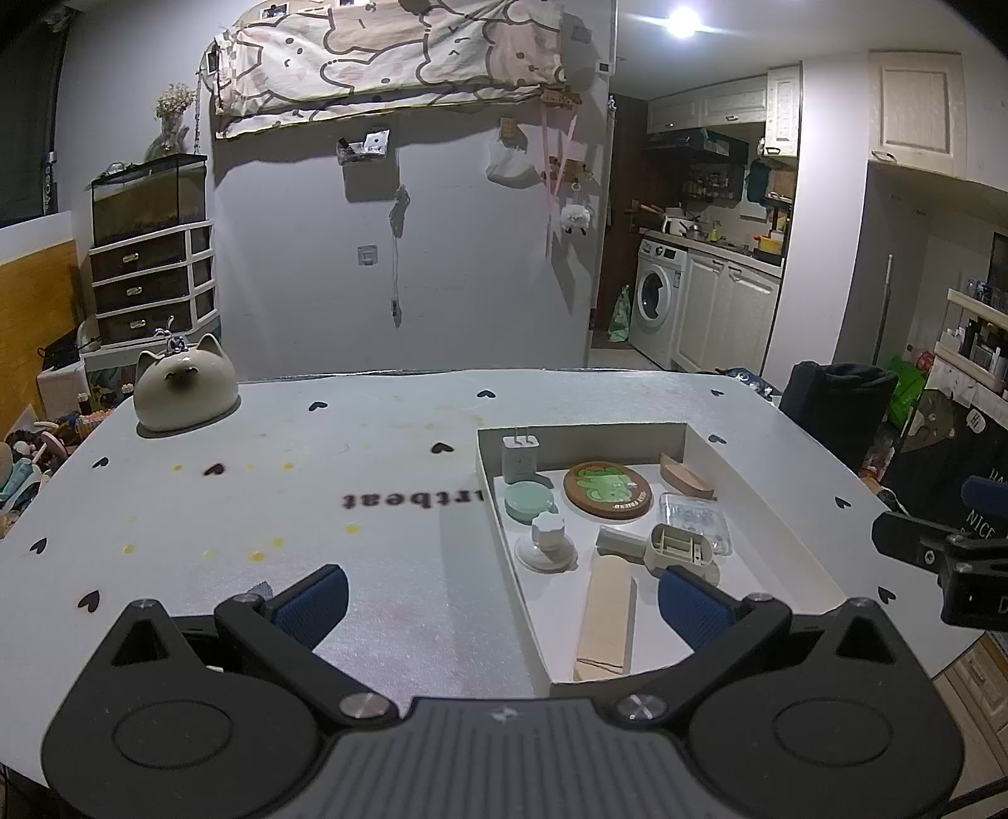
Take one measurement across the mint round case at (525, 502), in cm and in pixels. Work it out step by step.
Real size ≈ 5.3 cm
Edges: (504, 509), (553, 494)
Size in the image = √((553 - 504)² + (509 - 494)²) = 51 px
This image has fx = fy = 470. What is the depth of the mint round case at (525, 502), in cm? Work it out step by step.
Distance = focal length · real size / size in the image = 470 · 5.3 / 51 = 48.8 cm
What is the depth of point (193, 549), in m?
0.385
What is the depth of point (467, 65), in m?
0.900
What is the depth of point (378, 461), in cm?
54.0
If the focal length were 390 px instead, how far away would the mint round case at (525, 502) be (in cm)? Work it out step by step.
Distance = focal length · real size / size in the image = 390 · 5.3 / 51 = 40.5 cm
